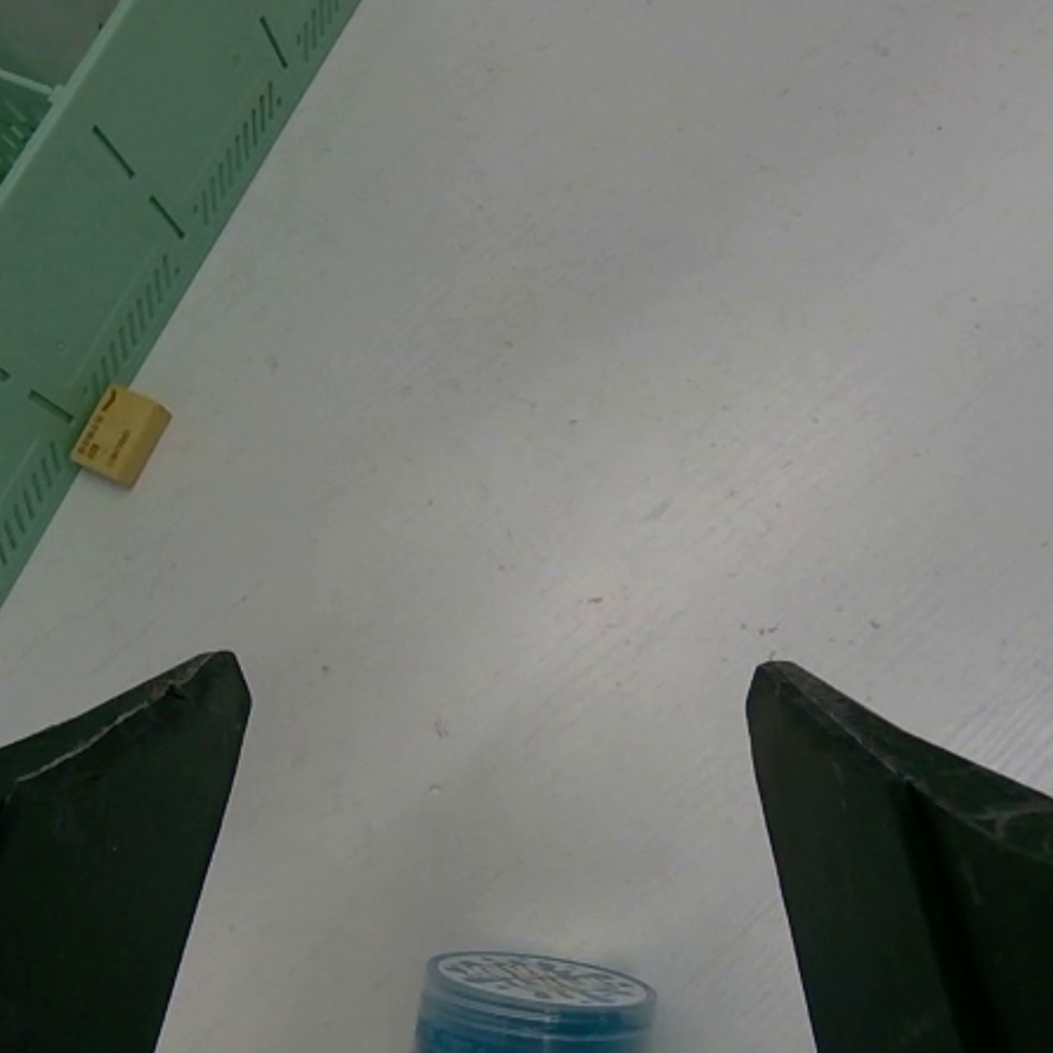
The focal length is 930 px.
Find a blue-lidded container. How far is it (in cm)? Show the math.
Pixel: (534, 1044)
Edge pixels: (416, 1042), (650, 1042)
Size in the image = 650 − 416 = 234 px
Real size ≈ 6.0 cm
Distance = focal length × real size ÷ size in the image = 930 × 6.0 ÷ 234 = 23.8 cm
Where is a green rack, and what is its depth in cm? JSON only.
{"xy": [1, 234], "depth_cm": 27.1}
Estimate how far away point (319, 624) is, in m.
0.319
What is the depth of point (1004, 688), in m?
0.287
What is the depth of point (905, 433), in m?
0.310
